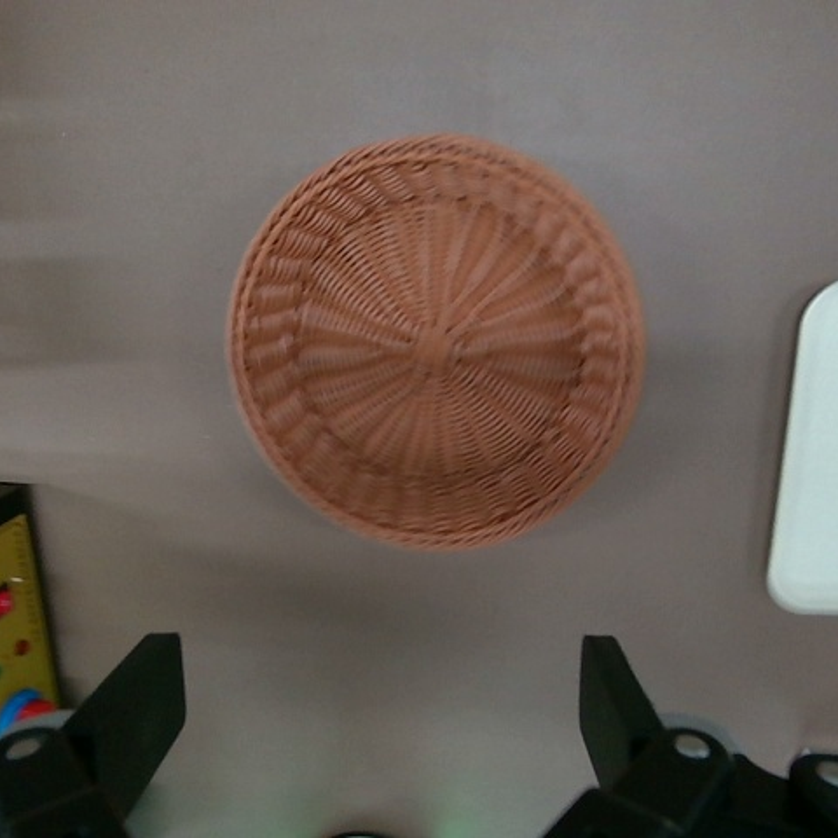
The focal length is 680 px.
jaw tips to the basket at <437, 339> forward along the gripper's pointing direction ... 14.2 inches
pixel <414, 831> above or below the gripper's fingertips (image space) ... below
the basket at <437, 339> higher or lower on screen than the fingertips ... higher
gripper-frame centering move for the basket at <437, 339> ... right 0.5 inches; up 2.4 inches
